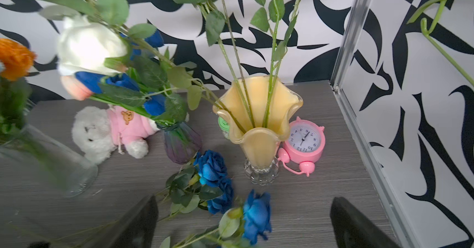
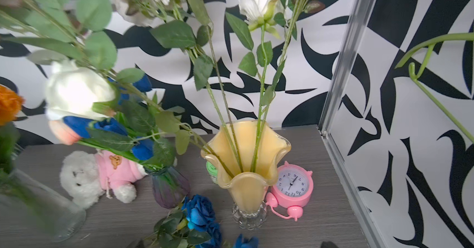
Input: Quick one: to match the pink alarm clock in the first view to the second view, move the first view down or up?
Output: down
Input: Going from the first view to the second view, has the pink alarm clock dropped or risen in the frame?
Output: dropped
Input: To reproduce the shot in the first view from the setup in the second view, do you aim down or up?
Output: down
